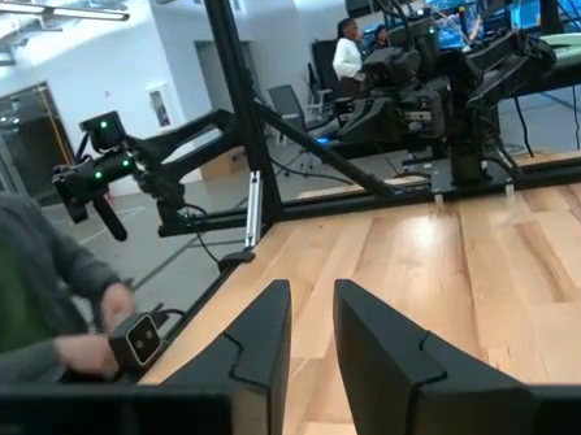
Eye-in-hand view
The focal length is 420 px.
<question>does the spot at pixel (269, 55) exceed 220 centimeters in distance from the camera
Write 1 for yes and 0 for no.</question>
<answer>1</answer>
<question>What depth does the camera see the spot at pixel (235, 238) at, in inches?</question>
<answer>32.5 inches.</answer>
